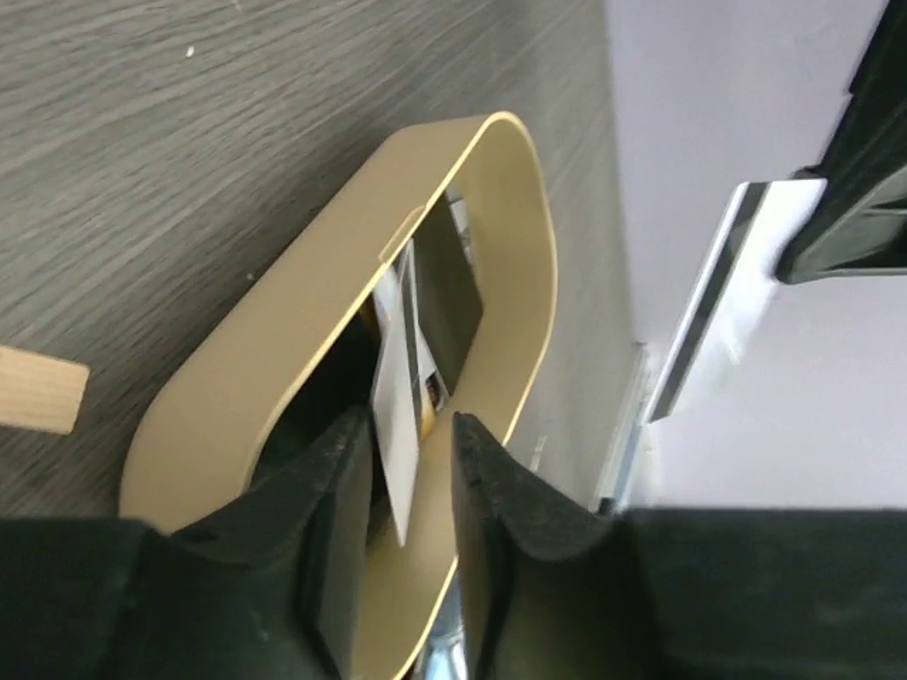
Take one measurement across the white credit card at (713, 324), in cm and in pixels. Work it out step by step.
True size ~ 8.2 cm
Edges: (670, 414), (783, 182)
Size in the image = sqrt((783 - 670)**2 + (414 - 182)**2) = 258 px
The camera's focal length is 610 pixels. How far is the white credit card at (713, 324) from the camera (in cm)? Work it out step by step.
Distance from the camera = focal length * true size / size in the image = 610 * 8.2 / 258 = 19.4 cm
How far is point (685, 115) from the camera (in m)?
0.516
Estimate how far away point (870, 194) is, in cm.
19.9
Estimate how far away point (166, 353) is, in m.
0.147
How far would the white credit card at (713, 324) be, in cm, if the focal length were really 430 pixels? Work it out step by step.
Distance from the camera = focal length * true size / size in the image = 430 * 8.2 / 258 = 13.7 cm
